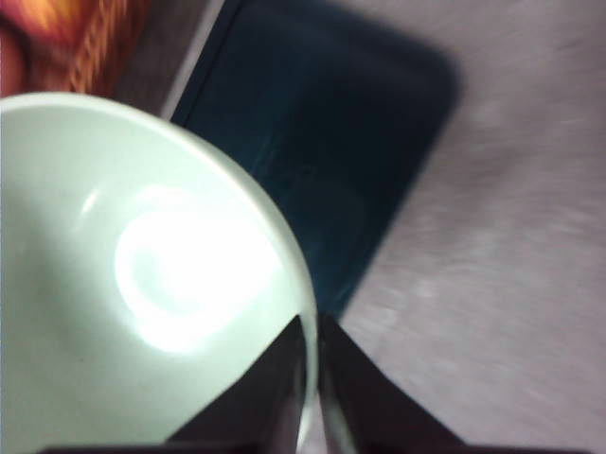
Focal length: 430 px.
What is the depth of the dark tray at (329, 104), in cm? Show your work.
Actual span ~ 15.8 cm
Edges: (189, 83), (404, 194)
Span in the image = sqrt((404 - 189)**2 + (194 - 83)**2) = 242 px
Depth = focal length * actual span / span in the image = 430 * 15.8 / 242 = 28.1 cm
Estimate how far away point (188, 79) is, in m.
0.285
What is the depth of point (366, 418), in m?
0.073
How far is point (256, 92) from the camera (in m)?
0.276
